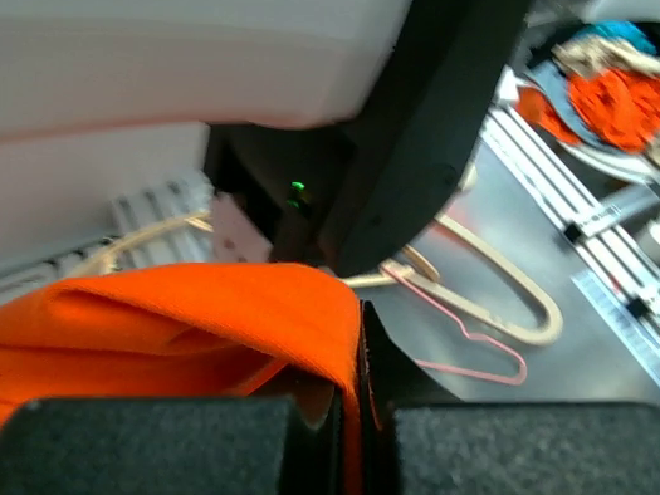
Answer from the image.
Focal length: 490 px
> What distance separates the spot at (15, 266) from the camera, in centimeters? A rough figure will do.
The depth is 57 cm.
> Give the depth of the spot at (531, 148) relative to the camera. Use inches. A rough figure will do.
Roughly 27 in from the viewpoint.
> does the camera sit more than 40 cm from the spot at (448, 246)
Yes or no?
Yes
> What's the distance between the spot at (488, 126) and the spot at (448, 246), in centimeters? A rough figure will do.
~23 cm
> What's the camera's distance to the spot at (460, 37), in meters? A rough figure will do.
Its depth is about 0.12 m.
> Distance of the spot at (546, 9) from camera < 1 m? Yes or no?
No
